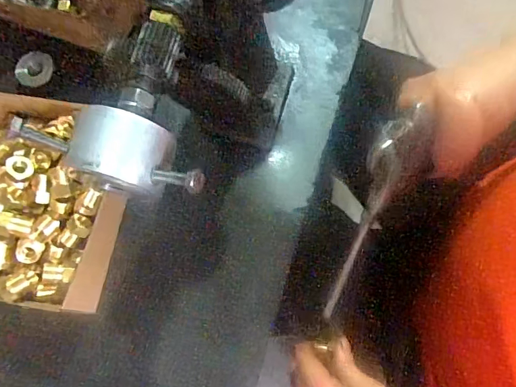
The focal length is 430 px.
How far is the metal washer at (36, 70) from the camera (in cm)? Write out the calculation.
Edge pixels: (14, 69), (54, 69)
True span ≈ 3.6 cm
Apparent span = 54 - 14 = 40 px
Distance = focal length · true span / apparent span = 430 · 3.6 / 40 = 38.7 cm
